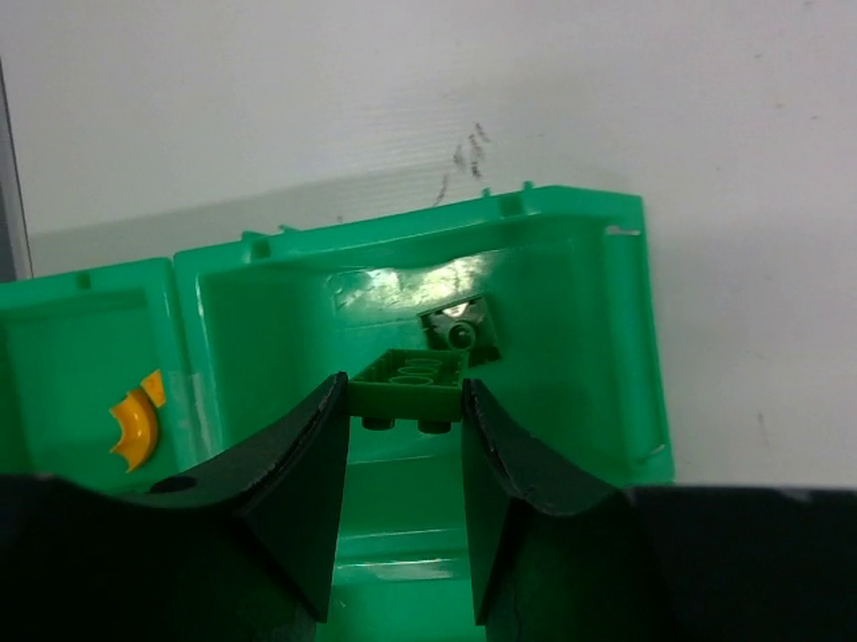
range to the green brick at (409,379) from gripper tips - 0.1 in
